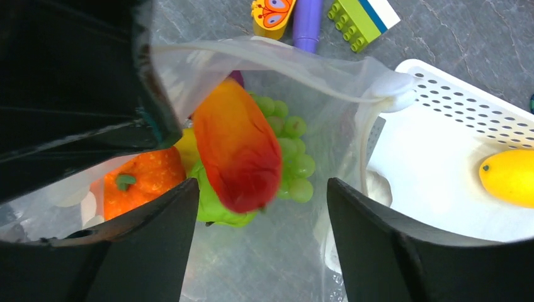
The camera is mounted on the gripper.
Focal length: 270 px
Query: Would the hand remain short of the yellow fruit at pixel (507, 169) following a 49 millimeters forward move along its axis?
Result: Yes
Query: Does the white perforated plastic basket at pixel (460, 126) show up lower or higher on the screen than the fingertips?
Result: Higher
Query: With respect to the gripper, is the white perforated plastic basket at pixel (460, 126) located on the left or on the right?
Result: Right
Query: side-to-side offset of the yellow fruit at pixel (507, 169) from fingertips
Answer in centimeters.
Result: Right 26.6 centimeters
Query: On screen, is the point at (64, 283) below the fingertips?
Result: Yes
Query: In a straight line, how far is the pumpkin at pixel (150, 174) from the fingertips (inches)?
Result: ~4.2 inches
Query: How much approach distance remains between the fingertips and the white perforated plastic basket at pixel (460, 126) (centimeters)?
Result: ~14.9 centimeters
